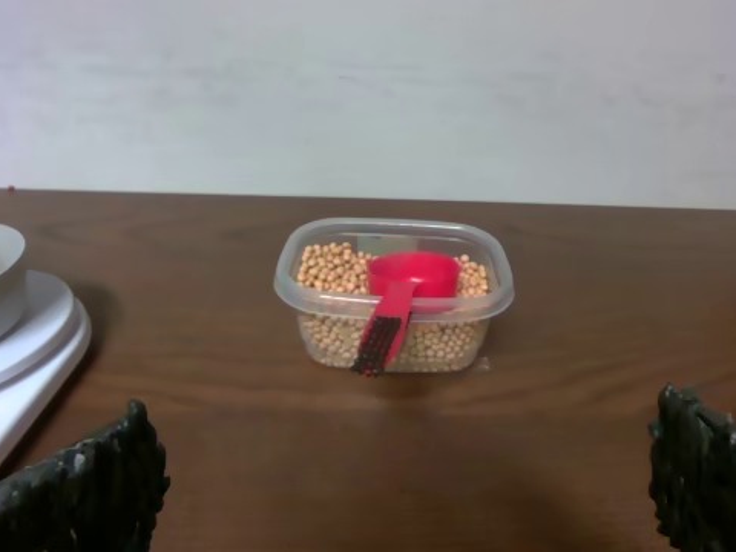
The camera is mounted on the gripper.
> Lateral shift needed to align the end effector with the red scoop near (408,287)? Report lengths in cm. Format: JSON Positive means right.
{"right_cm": 0.7}
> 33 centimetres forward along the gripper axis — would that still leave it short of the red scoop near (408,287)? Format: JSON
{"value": false}
